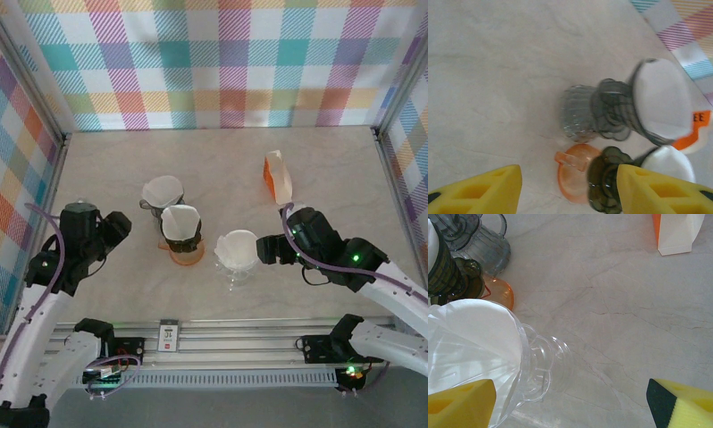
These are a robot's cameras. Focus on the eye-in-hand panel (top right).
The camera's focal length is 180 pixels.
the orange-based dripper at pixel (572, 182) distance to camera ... 32.0 cm
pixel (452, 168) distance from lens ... 22.5 cm
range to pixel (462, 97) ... 24.3 cm
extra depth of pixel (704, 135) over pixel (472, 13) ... 18.6 cm
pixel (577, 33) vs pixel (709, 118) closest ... pixel (577, 33)
